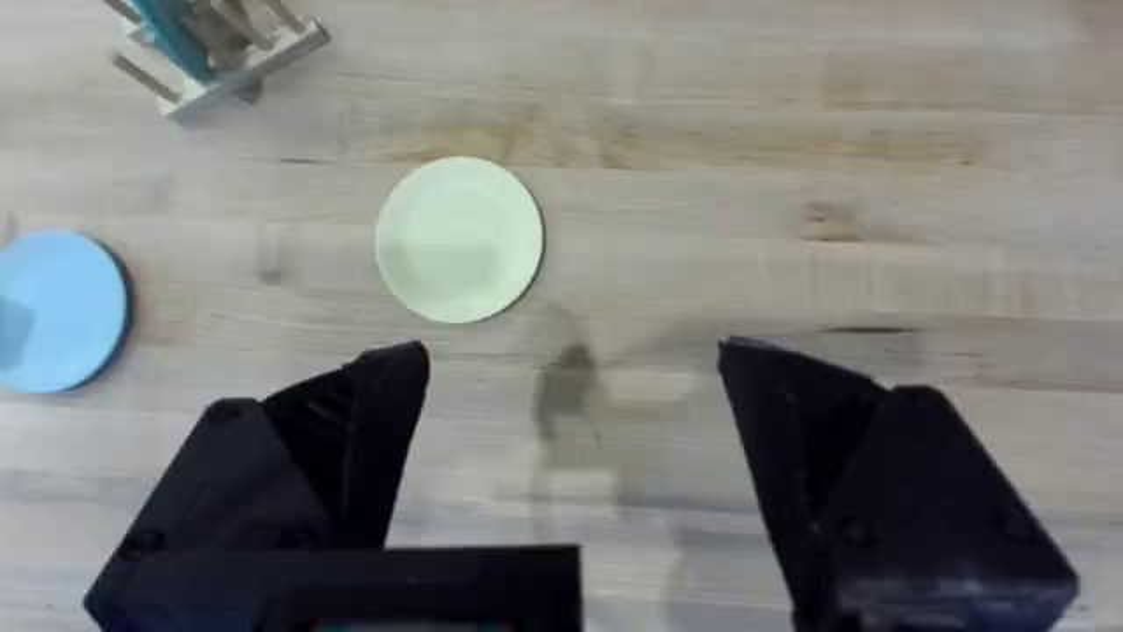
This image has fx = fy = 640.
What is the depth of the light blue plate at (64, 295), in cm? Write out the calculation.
Real span ≈ 11.1 cm
Edge pixels: (64, 232), (64, 388)
Span in pixels = 388 - 232 = 156 px
Depth = focal length · real span / span in pixels = 640 · 11.1 / 156 = 45.5 cm
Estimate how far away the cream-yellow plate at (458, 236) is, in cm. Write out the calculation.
Real span ≈ 11.5 cm
Edge pixels: (376, 239), (543, 239)
Span in pixels = 543 - 376 = 167 px
Depth = focal length · real span / span in pixels = 640 · 11.5 / 167 = 44.1 cm
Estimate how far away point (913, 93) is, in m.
0.430
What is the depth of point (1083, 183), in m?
0.416
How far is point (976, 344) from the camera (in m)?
0.410
